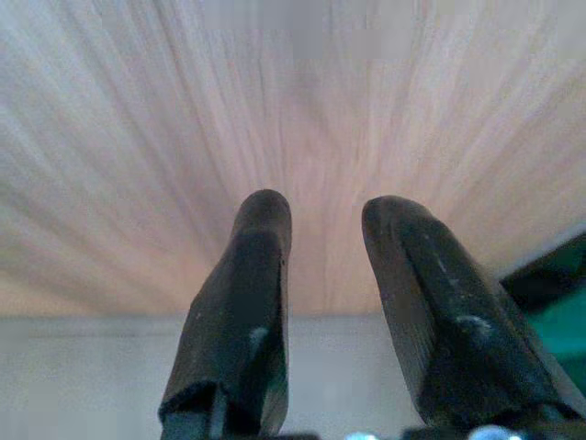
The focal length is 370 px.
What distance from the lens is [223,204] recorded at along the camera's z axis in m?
0.293

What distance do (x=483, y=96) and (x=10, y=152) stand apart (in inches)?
11.17

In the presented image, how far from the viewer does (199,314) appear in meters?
0.061

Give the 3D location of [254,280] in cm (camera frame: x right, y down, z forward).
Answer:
(-0.6, 1.0, 6.2)

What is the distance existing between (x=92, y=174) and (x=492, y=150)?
0.267 m

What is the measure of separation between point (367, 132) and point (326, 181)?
0.181 ft

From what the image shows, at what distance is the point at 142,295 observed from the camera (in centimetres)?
55.8

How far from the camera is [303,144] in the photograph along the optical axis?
22.6 centimetres

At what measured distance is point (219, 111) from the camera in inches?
7.97

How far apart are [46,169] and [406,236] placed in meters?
0.267

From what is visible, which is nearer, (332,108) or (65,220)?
(332,108)

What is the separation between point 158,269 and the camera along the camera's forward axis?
443 mm

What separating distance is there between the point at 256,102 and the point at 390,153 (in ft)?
0.301

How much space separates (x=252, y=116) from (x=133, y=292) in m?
0.429

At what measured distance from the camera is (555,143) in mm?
222

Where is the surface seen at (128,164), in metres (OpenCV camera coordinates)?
(-0.110, -0.037, 0.248)

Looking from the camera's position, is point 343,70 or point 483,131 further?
point 483,131

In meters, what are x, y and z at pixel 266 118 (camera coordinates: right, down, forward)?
(-0.015, -0.057, 0.206)

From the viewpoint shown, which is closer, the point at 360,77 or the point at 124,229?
the point at 360,77

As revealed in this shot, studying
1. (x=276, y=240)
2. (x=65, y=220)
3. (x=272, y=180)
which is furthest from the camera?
(x=65, y=220)

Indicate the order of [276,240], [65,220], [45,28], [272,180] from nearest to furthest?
[276,240] < [45,28] < [272,180] < [65,220]

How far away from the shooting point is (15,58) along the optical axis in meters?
0.173

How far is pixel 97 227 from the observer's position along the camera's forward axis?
13.38 inches
